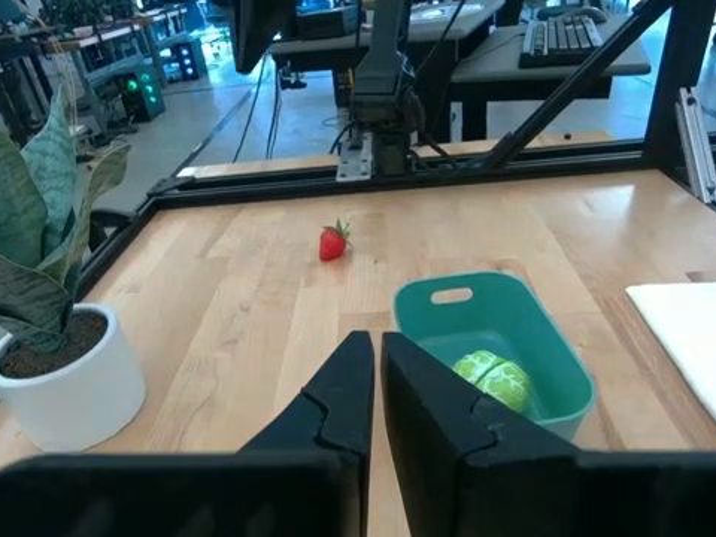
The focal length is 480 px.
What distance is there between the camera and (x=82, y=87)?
3.901 meters

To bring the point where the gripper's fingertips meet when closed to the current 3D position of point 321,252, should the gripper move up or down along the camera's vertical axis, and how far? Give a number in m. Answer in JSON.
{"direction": "up", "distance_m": 0.038}

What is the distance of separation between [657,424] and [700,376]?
57mm

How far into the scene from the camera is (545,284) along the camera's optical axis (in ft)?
1.576

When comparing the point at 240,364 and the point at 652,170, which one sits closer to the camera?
the point at 240,364

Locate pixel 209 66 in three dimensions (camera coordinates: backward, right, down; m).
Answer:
(-5.722, -1.787, -2.426)

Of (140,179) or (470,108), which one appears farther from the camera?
(140,179)

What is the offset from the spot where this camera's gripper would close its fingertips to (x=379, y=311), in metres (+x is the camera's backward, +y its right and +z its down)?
(-0.359, 0.015, 0.021)

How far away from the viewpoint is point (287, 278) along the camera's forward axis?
1.750 feet

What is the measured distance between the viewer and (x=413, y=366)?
87 millimetres

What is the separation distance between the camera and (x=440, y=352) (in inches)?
16.04

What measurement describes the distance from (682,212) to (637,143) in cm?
18.6

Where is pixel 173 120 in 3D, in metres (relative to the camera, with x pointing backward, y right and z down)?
(-4.508, -1.753, -1.409)

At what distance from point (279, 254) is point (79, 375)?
11.25 inches

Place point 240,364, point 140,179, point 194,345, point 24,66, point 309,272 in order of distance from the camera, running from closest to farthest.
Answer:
point 240,364, point 194,345, point 309,272, point 140,179, point 24,66

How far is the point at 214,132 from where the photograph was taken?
11.598 ft

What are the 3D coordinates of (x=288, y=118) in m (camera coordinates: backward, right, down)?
(-3.783, -0.549, -1.177)

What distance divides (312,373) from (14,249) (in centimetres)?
23.5

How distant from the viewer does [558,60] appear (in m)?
0.928

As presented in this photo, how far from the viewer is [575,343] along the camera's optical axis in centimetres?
40.5

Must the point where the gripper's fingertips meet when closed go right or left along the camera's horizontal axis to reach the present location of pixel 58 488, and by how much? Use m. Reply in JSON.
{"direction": "left", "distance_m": 0.027}

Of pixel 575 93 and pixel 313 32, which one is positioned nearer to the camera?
pixel 575 93

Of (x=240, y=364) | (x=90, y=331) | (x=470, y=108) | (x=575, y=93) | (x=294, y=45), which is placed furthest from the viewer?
(x=294, y=45)

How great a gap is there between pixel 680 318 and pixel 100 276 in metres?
0.605

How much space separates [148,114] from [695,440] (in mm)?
5062

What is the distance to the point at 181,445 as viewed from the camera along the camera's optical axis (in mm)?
351

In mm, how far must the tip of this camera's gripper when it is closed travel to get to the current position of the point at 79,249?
295
